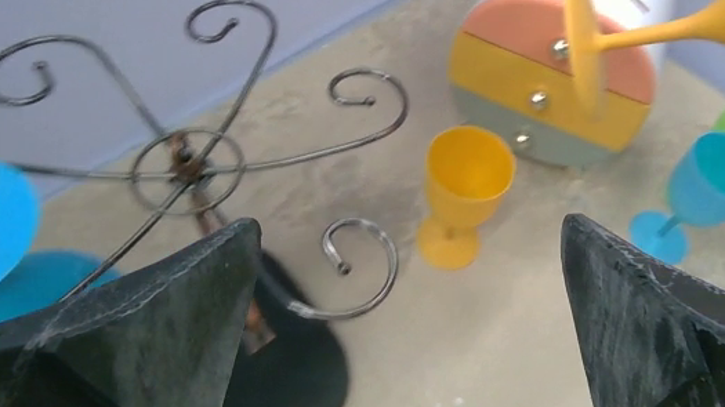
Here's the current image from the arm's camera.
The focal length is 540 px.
If the picture loses rows of pixels from its bottom, does the blue cup at [40, 280] outlast the yellow cup at [470, 163]? Answer: No.
To slide the yellow cup at [470, 163] until it touches the blue cup at [40, 280], which way, left or right, must the yellow cup at [470, 163] be pushed as seen in the image? Answer: Left.
If a horizontal line swept down the image from its top edge, which would it touch first, the yellow cup at [470, 163] or the blue cup at [40, 280]? Answer: The yellow cup.
Would shifting the blue cup at [40, 280] to the right, in the camera's view, reduce its clearance from the yellow cup at [470, 163]? Answer: Yes.
Making a collage where they overlap and the real depth order is kept, which of the blue cup at [40, 280] or the yellow cup at [470, 163] goes in front? Answer: The blue cup.
